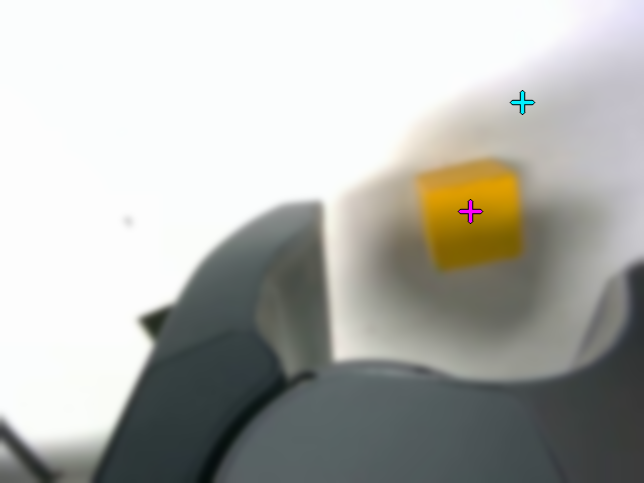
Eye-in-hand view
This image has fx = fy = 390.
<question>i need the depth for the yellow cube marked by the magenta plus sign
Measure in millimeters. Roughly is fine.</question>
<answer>approximately 179 millimeters</answer>
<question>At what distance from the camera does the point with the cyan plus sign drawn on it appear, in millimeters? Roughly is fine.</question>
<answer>approximately 194 millimeters</answer>
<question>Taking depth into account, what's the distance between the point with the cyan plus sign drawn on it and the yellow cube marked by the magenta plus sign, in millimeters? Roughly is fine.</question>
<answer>approximately 66 millimeters</answer>
